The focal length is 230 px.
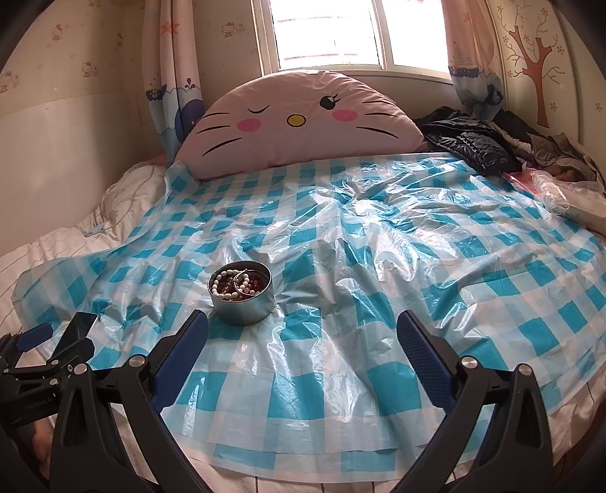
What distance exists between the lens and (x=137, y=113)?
3.175ft

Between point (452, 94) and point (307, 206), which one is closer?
point (307, 206)

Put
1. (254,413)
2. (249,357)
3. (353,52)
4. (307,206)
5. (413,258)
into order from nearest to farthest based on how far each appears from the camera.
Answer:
(254,413)
(249,357)
(413,258)
(307,206)
(353,52)

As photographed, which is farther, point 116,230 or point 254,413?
point 116,230

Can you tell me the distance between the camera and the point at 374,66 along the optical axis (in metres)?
1.03

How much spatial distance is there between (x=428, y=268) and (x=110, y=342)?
0.55 m

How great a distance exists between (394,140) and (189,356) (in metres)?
0.97

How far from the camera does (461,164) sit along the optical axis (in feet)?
2.16

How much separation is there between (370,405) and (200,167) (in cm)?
99.5

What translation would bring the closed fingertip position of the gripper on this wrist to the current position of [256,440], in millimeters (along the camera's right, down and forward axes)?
(-41, 140, 26)

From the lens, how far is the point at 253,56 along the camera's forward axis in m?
0.88

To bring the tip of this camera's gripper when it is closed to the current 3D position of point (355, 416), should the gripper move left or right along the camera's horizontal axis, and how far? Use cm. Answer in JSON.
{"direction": "right", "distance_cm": 5.0}

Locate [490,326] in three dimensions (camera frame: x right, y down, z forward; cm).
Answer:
(23.1, 9.7, 20.2)

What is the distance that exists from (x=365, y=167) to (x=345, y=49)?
92.7cm

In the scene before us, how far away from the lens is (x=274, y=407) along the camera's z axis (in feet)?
0.62

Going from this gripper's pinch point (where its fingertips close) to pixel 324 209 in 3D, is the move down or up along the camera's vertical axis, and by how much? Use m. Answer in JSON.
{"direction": "up", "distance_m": 0.126}

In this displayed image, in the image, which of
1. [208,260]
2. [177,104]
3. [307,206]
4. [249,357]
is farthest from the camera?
[177,104]

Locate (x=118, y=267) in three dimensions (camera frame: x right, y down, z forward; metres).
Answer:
(-0.461, 0.052, 0.455)

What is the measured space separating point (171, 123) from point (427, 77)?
52.37 inches

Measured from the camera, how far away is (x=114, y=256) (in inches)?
19.08

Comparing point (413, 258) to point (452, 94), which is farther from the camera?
point (452, 94)

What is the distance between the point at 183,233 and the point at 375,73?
116.2 centimetres

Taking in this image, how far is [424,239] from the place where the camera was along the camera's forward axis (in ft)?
1.30

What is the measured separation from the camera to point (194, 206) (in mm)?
786

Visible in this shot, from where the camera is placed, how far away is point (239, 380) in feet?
0.74

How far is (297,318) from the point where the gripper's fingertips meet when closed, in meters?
0.19

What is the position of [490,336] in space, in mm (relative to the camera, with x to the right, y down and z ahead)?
(220, 104, 189)
